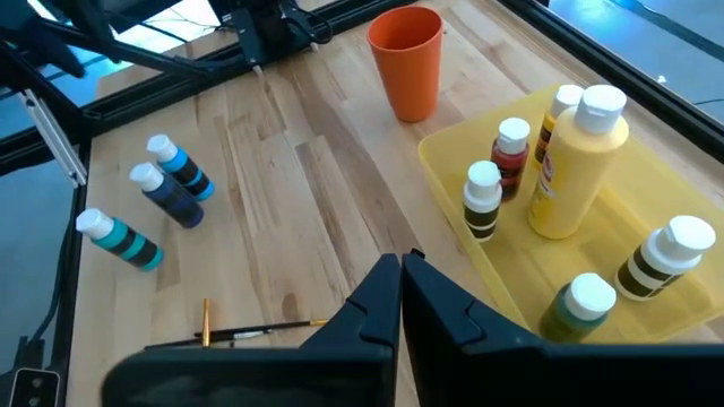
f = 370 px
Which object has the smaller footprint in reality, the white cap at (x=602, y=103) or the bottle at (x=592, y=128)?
The white cap
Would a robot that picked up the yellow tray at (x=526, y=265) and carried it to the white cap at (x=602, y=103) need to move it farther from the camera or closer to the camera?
Closer
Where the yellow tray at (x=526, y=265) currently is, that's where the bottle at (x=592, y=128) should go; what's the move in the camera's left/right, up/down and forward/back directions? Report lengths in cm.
0.1 cm left, 11.4 cm down, 10.5 cm forward
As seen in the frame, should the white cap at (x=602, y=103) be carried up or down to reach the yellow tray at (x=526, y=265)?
Down
